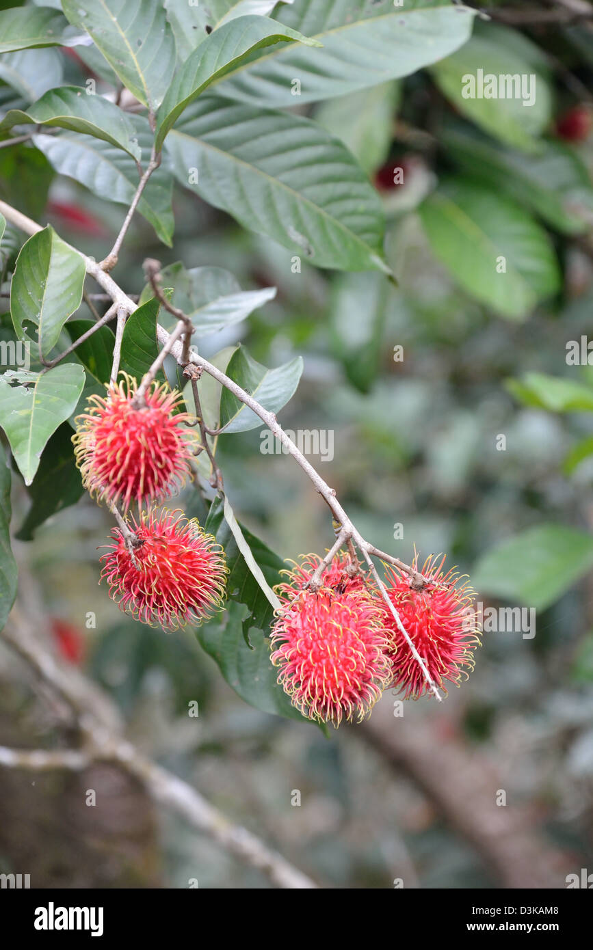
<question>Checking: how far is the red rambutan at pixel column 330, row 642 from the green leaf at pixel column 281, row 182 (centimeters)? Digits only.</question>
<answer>25</answer>
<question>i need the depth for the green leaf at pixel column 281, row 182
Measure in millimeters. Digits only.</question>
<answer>564</answer>
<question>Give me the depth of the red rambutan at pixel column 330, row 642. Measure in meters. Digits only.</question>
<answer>0.41</answer>
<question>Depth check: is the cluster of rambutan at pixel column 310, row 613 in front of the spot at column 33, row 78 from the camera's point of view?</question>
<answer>yes</answer>
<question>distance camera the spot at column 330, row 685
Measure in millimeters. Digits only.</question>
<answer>417</answer>
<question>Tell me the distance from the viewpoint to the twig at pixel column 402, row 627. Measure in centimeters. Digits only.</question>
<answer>40</answer>
